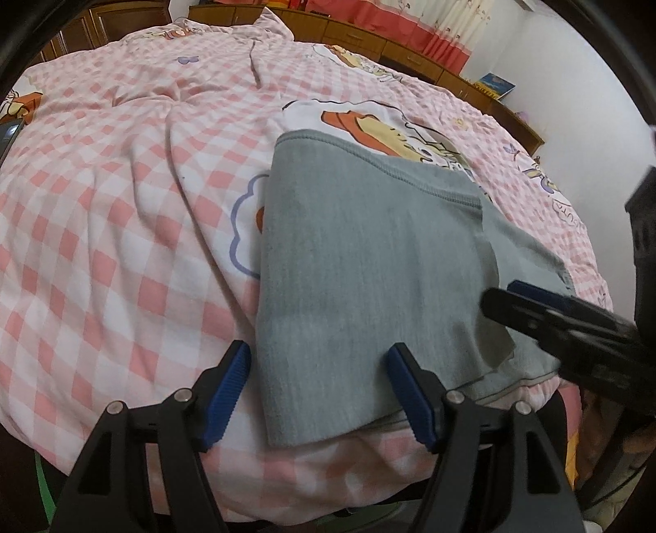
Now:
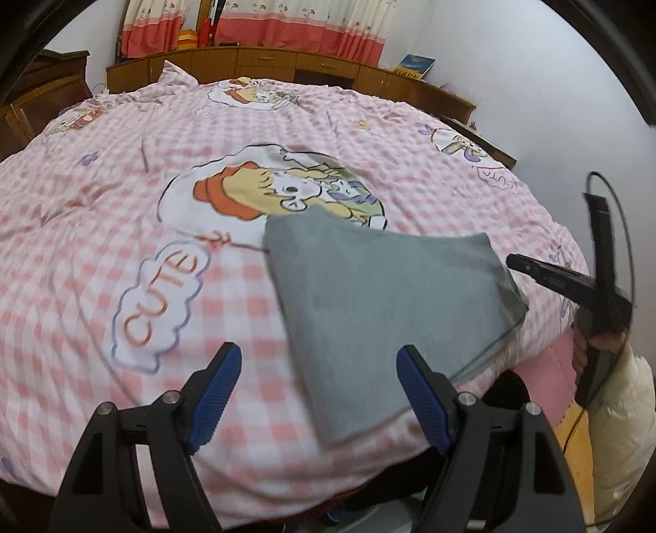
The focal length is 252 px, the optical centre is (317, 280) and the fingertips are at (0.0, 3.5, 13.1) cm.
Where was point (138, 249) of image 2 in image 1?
[266, 143]
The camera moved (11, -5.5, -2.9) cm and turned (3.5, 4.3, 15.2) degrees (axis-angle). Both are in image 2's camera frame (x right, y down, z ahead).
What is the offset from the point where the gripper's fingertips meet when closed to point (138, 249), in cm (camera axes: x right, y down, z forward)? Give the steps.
Match in image 1: (266, 143)
Lens distortion: too large to triangulate
Estimated depth ~ 22.3 cm
Right of the camera ~ -19.5 cm
Down from the camera ~ -3.3 cm
Offset = (right, down, depth) - fingertips = (-19.5, -3.3, 22.3) - (0.0, 3.5, 13.1) = (-19.5, -6.8, 9.2) cm
Between the fingers? no
